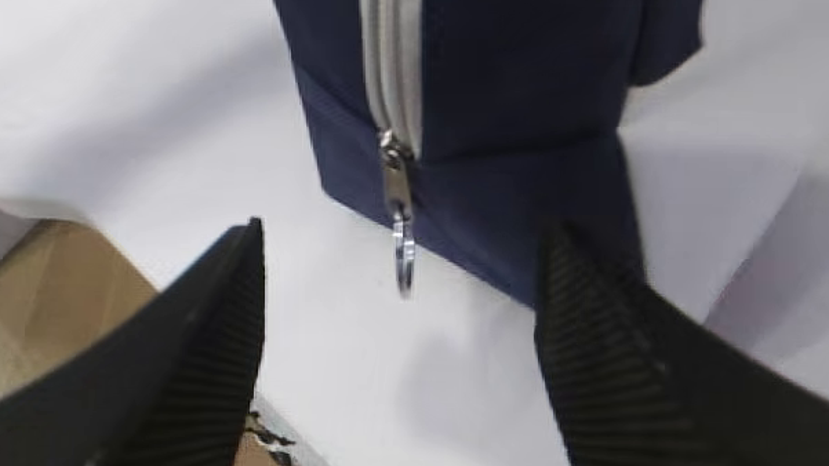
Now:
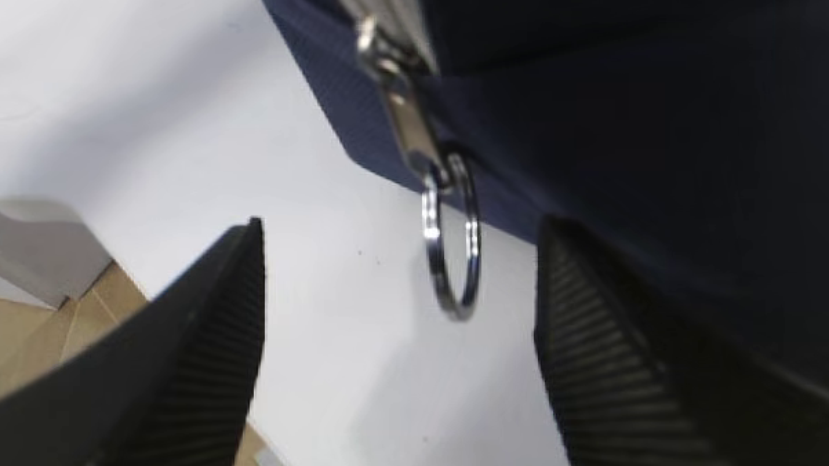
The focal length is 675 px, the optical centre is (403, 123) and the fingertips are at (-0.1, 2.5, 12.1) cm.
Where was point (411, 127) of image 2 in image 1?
[396, 185]
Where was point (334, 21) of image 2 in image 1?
[362, 123]
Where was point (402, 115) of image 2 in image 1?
[392, 178]
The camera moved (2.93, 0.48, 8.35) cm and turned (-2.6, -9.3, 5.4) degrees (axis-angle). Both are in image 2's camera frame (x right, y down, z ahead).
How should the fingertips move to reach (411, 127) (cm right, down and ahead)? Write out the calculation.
Match in image 1: (396, 185)
Lens distortion: small
Corrected for the turn = (396, 185) rotated by (2.6, 9.3, -5.4) degrees = (511, 150)
Shift in x = 511 - 411 = 100 px
Pixels from centre = 511 - 403 = 108 px
Depth = (focal length * move right - pixels from centre * move ahead) / shift = (675 * 2.93 - 108 * 8.35) / 100 = (1977.75 - 901.8) / 100 = 1075.95 / 100 = 10.8 cm
Right of the camera = (x - centre x) * depth / focal length = (411 - 403) * 10.8 / 675 = 0.1 cm
Down from the camera = (y - centre y) * depth / focal length = (127 - 123) * 10.8 / 675 = 0.1 cm
From the fingertips = (right, down, depth) - fingertips = (0.1, 0.1, 10.8) - (-0.1, 2.5, 12.1) = (0.2, -2.4, -1.3) cm
Is that point where the fingertips would close? no
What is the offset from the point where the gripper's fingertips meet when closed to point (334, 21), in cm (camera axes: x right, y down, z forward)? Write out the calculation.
Match in image 1: (362, 123)
Lens distortion: small
Corrected for the turn = (362, 123) rotated by (2.6, 9.3, -5.4) degrees = (470, 91)
Shift in x = 470 - 334 = 136 px
Pixels from centre = 470 - 403 = 67 px
Depth = (focal length * move right - pixels from centre * move ahead) / shift = (675 * 2.93 - 67 * 8.35) / 136 = (1977.75 - 559.45) / 136 = 1418.3 / 136 = 10.4 cm
Right of the camera = (x - centre x) * depth / focal length = (334 - 403) * 10.4 / 675 = -1.1 cm
Down from the camera = (y - centre y) * depth / focal length = (21 - 123) * 10.4 / 675 = -1.6 cm
From the fingertips = (right, down, depth) - fingertips = (-1.1, -1.6, 10.4) - (-0.1, 2.5, 12.1) = (-1.0, -4.1, -1.7) cm
Is that point where the fingertips would close? no
